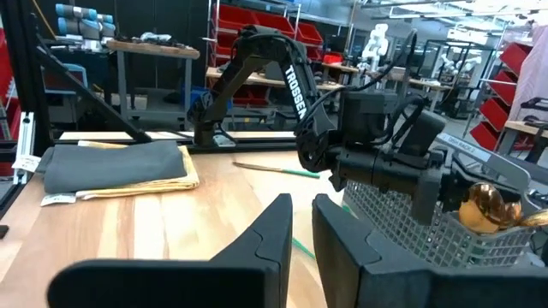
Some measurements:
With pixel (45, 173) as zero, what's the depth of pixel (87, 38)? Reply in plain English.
1.77m.
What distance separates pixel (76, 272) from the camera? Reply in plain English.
Roughly 0.03m from the viewpoint.
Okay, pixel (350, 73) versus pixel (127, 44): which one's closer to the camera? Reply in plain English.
Pixel (127, 44) is closest.
